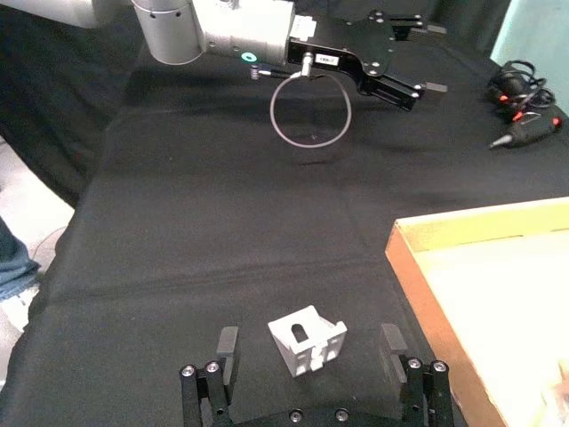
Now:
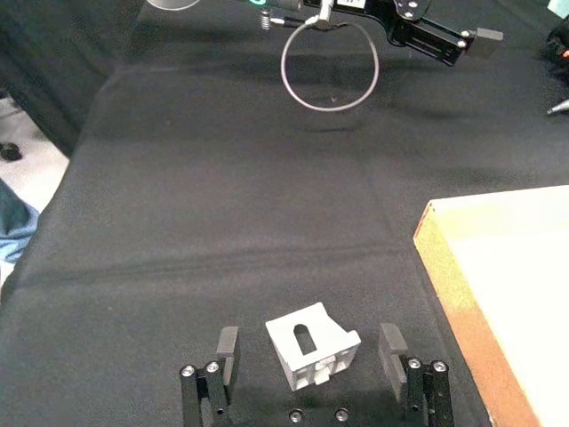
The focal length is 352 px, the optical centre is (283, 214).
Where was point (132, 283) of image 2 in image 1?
[151, 296]
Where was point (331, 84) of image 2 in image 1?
[311, 123]
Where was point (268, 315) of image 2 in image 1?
[267, 318]
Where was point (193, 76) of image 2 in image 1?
[190, 117]
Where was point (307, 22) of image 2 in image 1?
[291, 77]
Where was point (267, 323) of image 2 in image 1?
[268, 324]
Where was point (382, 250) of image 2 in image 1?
[360, 262]
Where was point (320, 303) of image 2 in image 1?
[312, 306]
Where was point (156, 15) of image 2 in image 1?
[155, 64]
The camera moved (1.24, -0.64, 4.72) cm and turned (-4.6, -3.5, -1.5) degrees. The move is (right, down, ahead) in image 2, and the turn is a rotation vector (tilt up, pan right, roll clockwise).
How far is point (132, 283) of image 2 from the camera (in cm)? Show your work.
Match in image 1: (151, 296)
Lens distortion: small
With the camera's turn undone = (151, 296) rotated by (4.6, 3.5, 1.5) degrees = (175, 262)
Disparity in x = 175 − 132 = 43 px
Pixels from centre = 175 − 283 = -108 px
Depth = (focal length × move right − pixels from centre × move ahead) / disparity = (352 × 1.24 − (-108) × 4.72) / 43 = (436.48 − (-509.76)) / 43 = 946.24 / 43 = 22.0 cm
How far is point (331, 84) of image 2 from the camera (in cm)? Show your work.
Match in image 1: (311, 123)
Lens distortion: small
With the camera's turn undone = (311, 123) rotated by (4.6, 3.5, 1.5) degrees = (337, 92)
Disparity in y = 92 − 84 = 8 px, too small to triangulate
Depth ≈ 37.1 cm
